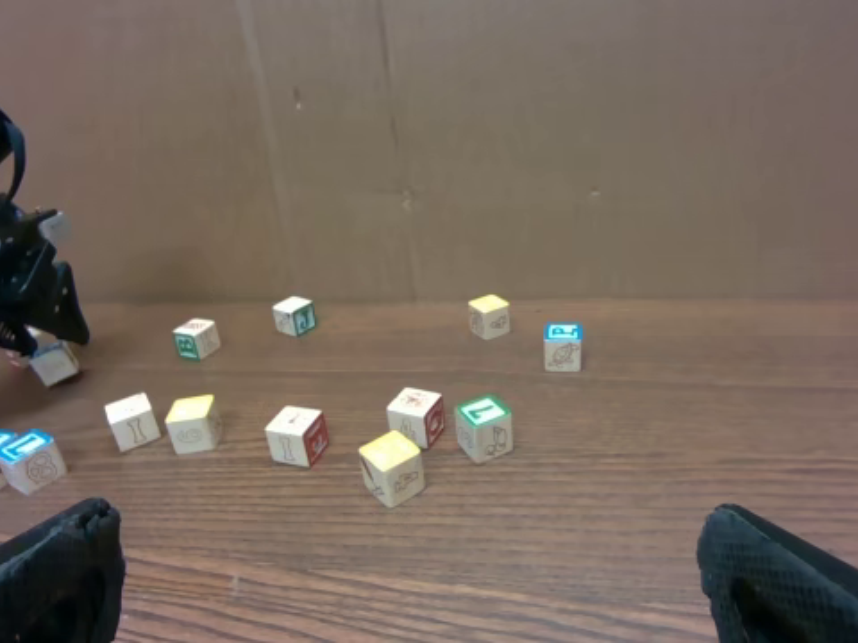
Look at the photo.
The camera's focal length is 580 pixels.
Is the tool tip left of the wooden cube at pixel (390, 454)? Reply YES or NO.
NO
In this wrist-cam shot, is the blue-faced cube at pixel (562, 333) right of the fingers? Reply YES or NO.
YES
lateral offset of the pale cube at pixel (415, 411) from the gripper fingers in mm? Tell me briefly.
From here, 8 mm to the left.
If the hand keeps moving straight where it points, how far until the fingertips are level with the pale cube at pixel (415, 411) in mm? Tell me briefly.
269 mm.
